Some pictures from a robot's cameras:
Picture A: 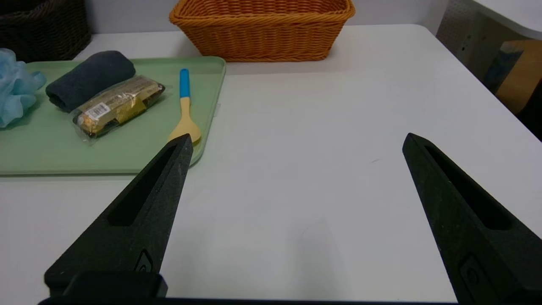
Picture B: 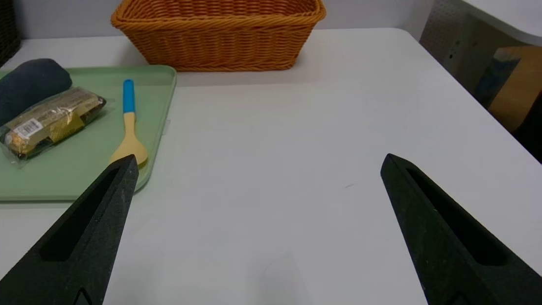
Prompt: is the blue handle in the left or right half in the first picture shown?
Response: left

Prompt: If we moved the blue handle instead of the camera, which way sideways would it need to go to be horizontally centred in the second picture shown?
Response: right

